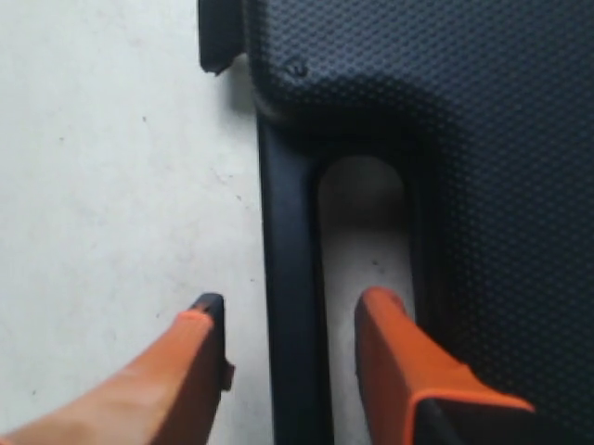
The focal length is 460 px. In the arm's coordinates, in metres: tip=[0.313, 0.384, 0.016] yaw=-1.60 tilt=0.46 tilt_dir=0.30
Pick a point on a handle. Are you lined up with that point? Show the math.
Handle: at (292, 233)
Going straight down, the gripper lands at: (293, 323)
Error right in the picture ≈ 0.002 m
Error up in the picture ≈ 0.023 m
Picture right, in the arm's axes = (cos(yaw), sin(yaw)) = (cos(-1.60), sin(-1.60)) = (-0.029, -1.000)
Picture up, in the arm's axes = (-sin(yaw), cos(yaw)) = (1.000, -0.029)
Move = error right × picture right + error up × picture up = 0.002 × (-0.029, -1.000) + 0.023 × (1.000, -0.029) = (0.023, -0.003) m
New position = tip + move = (0.313, 0.384) + (0.023, -0.003) = (0.336, 0.381) m
Distance to move = √(0.023² + (-0.003)²) = 0.023 m
Lined up (within 0.02 m)? 0.023 ≥ 0.02, so no
